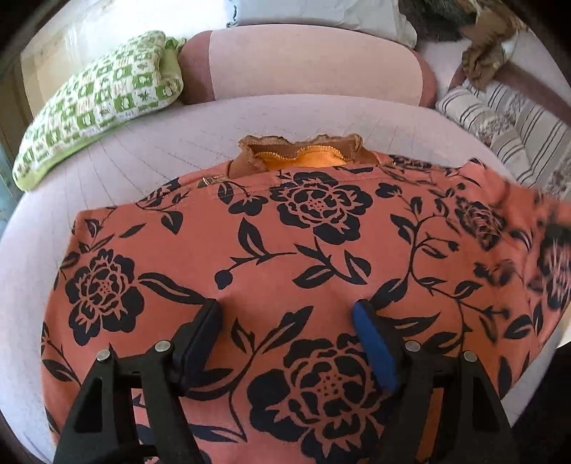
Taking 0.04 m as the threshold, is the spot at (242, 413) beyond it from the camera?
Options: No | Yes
Yes
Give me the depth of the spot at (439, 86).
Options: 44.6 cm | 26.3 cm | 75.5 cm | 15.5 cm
44.6 cm
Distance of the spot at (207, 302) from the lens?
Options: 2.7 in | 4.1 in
4.1 in
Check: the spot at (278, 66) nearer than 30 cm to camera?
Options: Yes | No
No
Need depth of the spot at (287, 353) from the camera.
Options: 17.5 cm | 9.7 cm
9.7 cm
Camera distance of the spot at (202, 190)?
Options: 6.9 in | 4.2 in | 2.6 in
6.9 in
